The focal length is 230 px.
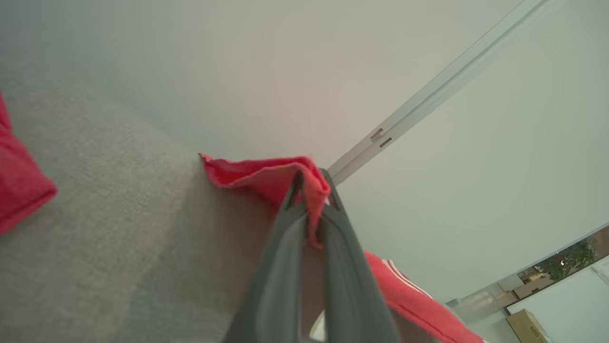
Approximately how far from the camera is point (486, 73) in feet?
1.666

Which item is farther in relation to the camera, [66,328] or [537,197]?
[537,197]

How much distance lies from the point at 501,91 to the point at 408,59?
25.9 cm

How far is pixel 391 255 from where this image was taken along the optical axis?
0.824 meters

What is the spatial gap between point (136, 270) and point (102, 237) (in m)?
0.028

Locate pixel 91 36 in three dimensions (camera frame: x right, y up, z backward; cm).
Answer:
(-38.9, 23.2, -40.3)

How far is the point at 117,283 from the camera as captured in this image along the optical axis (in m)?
0.122

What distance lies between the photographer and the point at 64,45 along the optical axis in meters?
0.409

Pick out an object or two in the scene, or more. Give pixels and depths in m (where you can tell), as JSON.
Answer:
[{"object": "garment", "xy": [256, 178]}, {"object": "pale wall", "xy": [333, 71], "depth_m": 0.473}]

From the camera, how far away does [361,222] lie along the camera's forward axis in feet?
2.385

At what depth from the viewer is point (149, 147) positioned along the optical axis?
0.696 ft

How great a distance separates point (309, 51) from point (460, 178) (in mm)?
551

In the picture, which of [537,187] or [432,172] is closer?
[432,172]

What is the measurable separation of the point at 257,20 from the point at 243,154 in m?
0.281

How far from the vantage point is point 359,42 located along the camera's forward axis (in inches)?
17.59

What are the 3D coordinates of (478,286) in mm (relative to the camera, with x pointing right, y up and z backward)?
(754, -536, -986)

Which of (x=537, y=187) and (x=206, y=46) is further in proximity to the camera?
(x=537, y=187)

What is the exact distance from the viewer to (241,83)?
1.543 ft
